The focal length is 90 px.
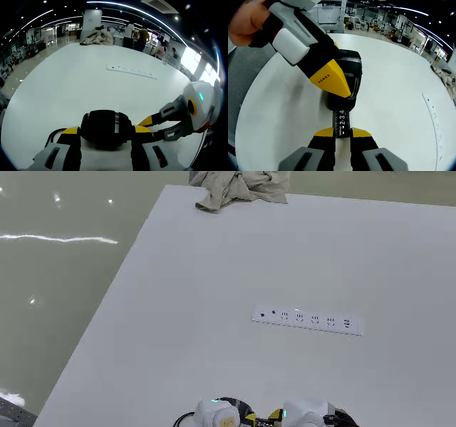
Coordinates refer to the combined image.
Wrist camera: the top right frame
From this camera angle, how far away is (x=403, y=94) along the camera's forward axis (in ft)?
0.597

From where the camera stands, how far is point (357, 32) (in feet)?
10.508

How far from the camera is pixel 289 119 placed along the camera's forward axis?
0.125 m

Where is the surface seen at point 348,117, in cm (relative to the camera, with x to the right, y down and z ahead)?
(1.0, 4.9, 12.5)

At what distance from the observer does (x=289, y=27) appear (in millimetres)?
48

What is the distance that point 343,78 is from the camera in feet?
0.292

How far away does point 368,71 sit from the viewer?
0.226 metres

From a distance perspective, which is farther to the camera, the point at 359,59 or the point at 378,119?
the point at 378,119

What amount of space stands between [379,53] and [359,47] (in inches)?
3.41

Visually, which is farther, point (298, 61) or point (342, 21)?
point (342, 21)

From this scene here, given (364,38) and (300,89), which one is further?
(364,38)

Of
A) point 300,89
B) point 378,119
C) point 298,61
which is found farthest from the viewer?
point 300,89

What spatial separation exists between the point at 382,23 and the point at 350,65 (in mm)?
5488

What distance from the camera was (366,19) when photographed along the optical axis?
3.712 m

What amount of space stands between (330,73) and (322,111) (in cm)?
9.0

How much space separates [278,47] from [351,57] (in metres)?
0.088

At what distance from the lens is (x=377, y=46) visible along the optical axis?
381 millimetres

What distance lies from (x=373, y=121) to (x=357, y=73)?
0.093 m

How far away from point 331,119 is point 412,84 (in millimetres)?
275

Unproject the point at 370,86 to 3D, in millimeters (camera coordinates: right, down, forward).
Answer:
(66, 1, 192)

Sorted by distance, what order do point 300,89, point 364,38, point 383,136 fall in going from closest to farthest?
point 383,136 < point 300,89 < point 364,38

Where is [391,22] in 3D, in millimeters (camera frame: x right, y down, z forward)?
(3084, -4087, 3618)

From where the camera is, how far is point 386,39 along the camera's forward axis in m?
3.157
